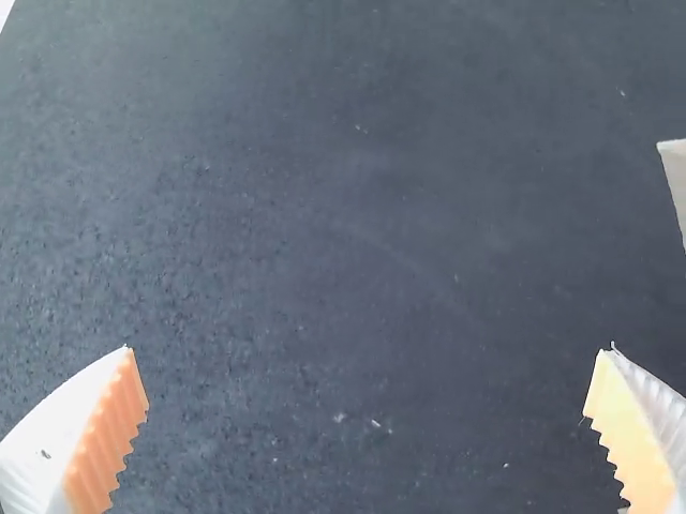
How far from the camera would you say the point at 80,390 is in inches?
4.19

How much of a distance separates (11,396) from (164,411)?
108 mm

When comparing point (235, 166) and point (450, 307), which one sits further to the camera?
point (235, 166)

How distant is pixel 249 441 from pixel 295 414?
26 mm

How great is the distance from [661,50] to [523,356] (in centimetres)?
25.1

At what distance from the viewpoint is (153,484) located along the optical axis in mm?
254

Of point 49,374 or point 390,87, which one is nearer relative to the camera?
point 49,374

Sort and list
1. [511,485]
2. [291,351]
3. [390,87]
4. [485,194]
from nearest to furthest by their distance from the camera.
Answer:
[511,485] < [291,351] < [485,194] < [390,87]

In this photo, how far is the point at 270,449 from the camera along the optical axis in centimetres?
26.0

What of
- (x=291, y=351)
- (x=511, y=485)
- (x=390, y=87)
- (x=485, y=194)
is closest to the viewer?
(x=511, y=485)

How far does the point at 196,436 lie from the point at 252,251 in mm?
100

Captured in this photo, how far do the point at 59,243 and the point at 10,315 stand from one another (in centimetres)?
5.6

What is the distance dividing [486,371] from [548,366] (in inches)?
1.20

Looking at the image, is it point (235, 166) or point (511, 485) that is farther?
point (235, 166)

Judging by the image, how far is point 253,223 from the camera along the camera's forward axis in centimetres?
30.7

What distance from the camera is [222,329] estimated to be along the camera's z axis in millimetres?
285

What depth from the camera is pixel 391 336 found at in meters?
0.278

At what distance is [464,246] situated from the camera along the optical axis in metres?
0.294

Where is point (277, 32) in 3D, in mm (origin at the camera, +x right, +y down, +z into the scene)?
(-62, -158, 366)

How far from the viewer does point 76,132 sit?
34.7 cm

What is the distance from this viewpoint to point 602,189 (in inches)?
11.92

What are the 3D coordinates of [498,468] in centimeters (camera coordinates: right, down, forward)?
(5.9, 9.1, 24.9)

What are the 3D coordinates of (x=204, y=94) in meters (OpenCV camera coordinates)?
(-0.105, -0.110, 0.348)
